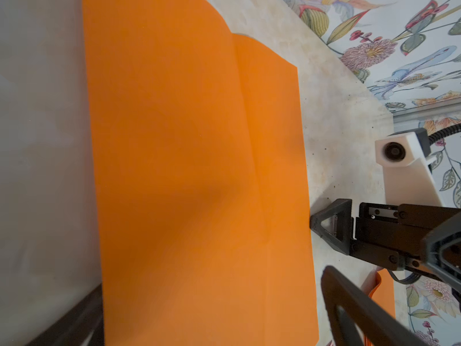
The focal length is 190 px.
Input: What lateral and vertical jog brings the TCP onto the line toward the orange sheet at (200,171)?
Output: Left: 1.7 centimeters; up: 3.3 centimeters.
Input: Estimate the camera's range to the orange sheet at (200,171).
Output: Roughly 12.0 centimeters.
